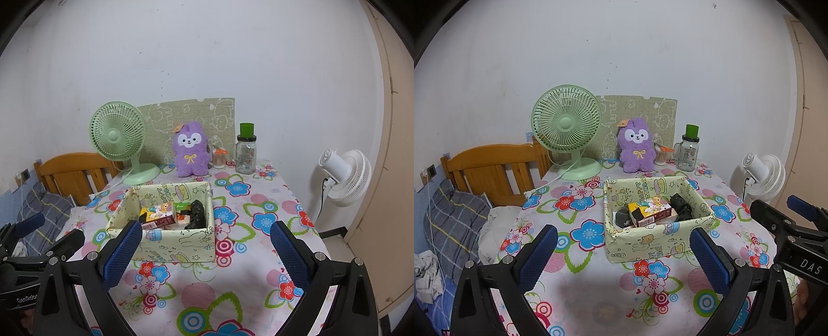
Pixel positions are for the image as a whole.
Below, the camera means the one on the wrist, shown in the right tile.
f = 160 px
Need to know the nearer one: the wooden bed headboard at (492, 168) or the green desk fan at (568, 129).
The green desk fan
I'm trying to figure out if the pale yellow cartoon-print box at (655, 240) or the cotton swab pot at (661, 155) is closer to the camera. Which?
The pale yellow cartoon-print box
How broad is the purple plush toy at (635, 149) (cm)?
12.8 cm
